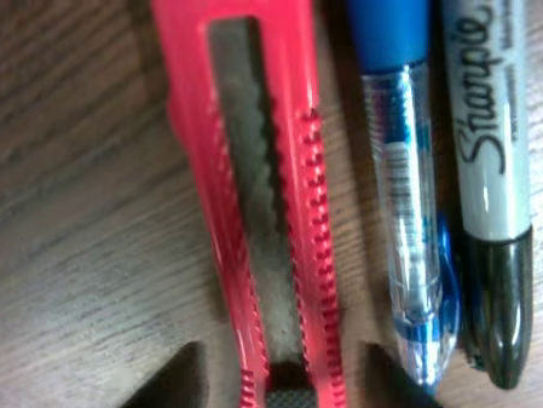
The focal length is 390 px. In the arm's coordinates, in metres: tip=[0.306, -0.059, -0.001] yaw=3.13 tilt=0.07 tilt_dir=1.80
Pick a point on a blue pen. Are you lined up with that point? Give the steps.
Blue pen: pixel (403, 182)
Where the gripper would land: (283, 355)
Offset right in the picture ≈ 0.023 m
Offset up in the picture ≈ 0.046 m
Picture right, in the arm's axes = (cos(yaw), sin(yaw)) = (cos(3.13), sin(3.13)) = (-1.000, 0.012)
Picture up, in the arm's axes = (-sin(yaw), cos(yaw)) = (-0.012, -1.000)
Move = offset right * picture right + offset up * picture up = 0.023 * (-1.000, 0.012) + 0.046 * (-0.012, -1.000) = (-0.024, -0.046) m
Goal = tip + move = (0.306, -0.059) + (-0.024, -0.046) = (0.282, -0.105) m
Length of the move = sqrt((-0.024)^2 + (-0.046)^2) = 0.052 m
Lined up (within 0.02 m)? 0.052 >= 0.02, so no
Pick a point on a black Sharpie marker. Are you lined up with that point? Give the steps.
Black Sharpie marker: pixel (494, 159)
Where the gripper would land: (283, 355)
Offset right in the picture ≈ 0.038 m
Offset up in the picture ≈ 0.051 m
Picture right, in the arm's axes = (cos(yaw), sin(yaw)) = (cos(3.13), sin(3.13)) = (-1.000, 0.012)
Picture up, in the arm's axes = (-sin(yaw), cos(yaw)) = (-0.012, -1.000)
Move = offset right * picture right + offset up * picture up = 0.038 * (-1.000, 0.012) + 0.051 * (-0.012, -1.000) = (-0.039, -0.051) m
Goal = tip + move = (0.306, -0.059) + (-0.039, -0.051) = (0.267, -0.110) m
Length of the move = sqrt((-0.039)^2 + (-0.051)^2) = 0.064 m
Lined up (within 0.02 m)? 0.064 >= 0.02, so no
